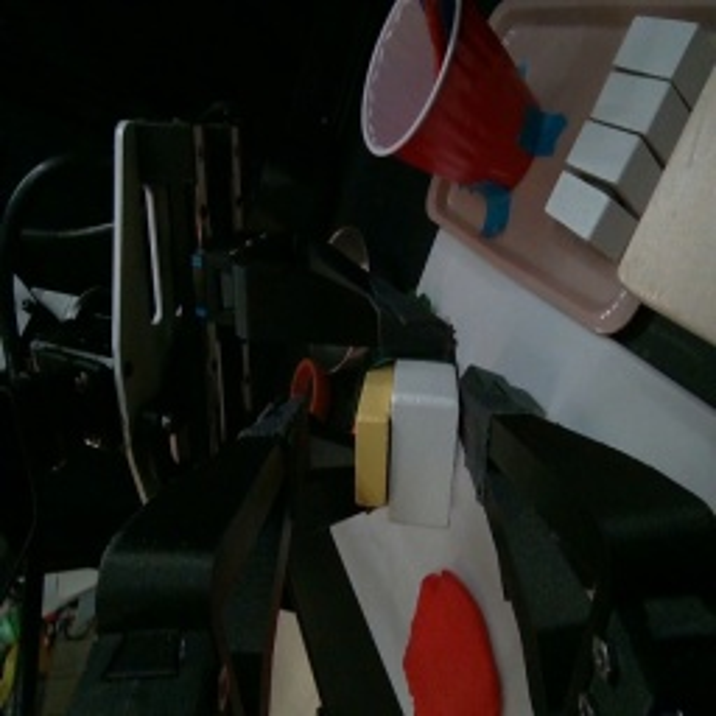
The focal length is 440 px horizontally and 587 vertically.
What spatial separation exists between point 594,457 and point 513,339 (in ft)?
0.757

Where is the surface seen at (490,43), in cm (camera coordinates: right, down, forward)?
(8.0, -14.5, 26.9)

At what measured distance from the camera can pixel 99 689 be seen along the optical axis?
6.6 centimetres

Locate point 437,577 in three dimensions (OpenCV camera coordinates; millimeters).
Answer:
(57, 124, 327)

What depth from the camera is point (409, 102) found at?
1.062 ft

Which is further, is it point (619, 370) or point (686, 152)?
point (619, 370)

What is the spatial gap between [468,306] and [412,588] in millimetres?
179

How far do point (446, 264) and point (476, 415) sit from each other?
0.271 metres

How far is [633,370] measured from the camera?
0.242m

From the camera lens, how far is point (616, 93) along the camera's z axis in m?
0.238

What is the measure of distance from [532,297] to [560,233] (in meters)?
0.036

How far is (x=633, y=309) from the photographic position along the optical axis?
24.0 centimetres

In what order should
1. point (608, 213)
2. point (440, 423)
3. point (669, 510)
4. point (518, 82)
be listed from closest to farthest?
1. point (669, 510)
2. point (440, 423)
3. point (608, 213)
4. point (518, 82)

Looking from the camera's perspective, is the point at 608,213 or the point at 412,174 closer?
the point at 608,213

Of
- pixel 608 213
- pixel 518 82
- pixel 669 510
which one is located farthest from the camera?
pixel 518 82

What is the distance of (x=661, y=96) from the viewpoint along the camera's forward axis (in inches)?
8.65

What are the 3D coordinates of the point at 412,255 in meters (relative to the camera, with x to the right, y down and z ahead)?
(0.050, -0.074, 0.429)

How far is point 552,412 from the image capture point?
280 millimetres

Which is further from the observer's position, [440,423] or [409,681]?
[409,681]

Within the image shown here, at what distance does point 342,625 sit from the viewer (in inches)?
17.19

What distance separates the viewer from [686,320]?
13.7 cm

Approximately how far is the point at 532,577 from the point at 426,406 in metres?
0.042

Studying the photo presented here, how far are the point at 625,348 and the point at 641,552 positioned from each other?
8.16 inches
